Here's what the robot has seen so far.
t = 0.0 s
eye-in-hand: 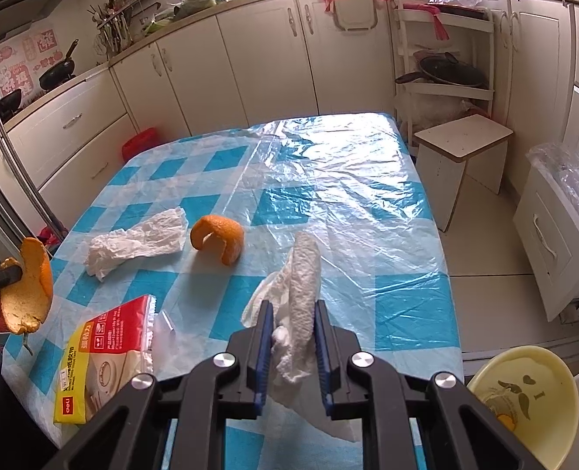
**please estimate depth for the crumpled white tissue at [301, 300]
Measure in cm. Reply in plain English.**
The distance between the lens and the crumpled white tissue at [301, 300] is 11.1 centimetres.

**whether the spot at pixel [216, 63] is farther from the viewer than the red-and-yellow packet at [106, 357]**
Yes

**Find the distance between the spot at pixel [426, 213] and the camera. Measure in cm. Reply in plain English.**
The depth of the spot at pixel [426, 213] is 21.1 centimetres.

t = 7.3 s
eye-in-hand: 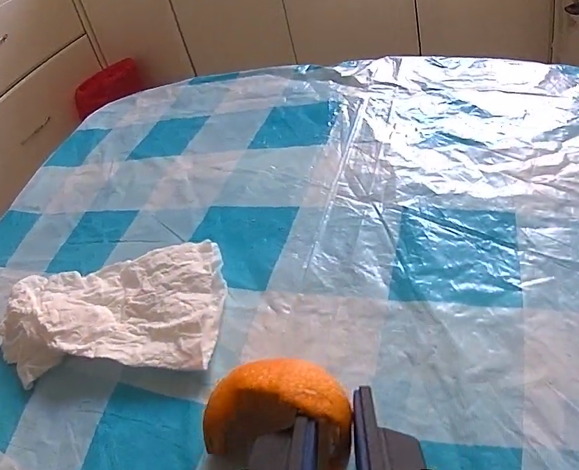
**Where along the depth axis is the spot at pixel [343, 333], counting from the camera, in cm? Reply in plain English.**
From the lens, the spot at pixel [343, 333] is about 16.2 centimetres away.

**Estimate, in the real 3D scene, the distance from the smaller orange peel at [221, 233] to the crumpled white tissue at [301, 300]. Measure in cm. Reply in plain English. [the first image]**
The actual distance between the smaller orange peel at [221, 233] and the crumpled white tissue at [301, 300] is close to 11.1 centimetres.

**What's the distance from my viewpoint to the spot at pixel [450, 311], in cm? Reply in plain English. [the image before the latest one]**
The distance between the camera and the spot at pixel [450, 311] comes out to 14.4 centimetres.

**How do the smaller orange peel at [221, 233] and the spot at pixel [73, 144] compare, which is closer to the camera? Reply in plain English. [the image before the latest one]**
Between the spot at pixel [73, 144] and the smaller orange peel at [221, 233], the nearer to the camera turns out to be the smaller orange peel at [221, 233].

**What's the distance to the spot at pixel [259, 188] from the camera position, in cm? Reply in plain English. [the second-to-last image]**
The spot at pixel [259, 188] appears at a camera distance of 29.3 centimetres.

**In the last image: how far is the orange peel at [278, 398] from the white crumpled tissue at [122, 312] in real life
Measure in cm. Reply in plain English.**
A string stretched from the white crumpled tissue at [122, 312] to the orange peel at [278, 398] would measure 12.0 centimetres.

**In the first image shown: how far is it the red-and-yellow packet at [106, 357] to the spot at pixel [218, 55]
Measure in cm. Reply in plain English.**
distance from the red-and-yellow packet at [106, 357] to the spot at pixel [218, 55] is roughly 131.7 centimetres

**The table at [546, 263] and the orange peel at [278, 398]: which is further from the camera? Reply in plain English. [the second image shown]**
Out of the table at [546, 263] and the orange peel at [278, 398], the one further from the camera is the table.

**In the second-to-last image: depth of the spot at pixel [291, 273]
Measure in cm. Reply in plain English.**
The spot at pixel [291, 273] has a depth from the camera of 12.7 centimetres.

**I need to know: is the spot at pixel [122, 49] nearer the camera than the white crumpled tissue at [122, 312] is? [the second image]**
No

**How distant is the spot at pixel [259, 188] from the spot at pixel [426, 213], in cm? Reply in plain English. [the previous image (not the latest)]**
The straight-line distance between the spot at pixel [426, 213] and the spot at pixel [259, 188] is 17.5 centimetres.

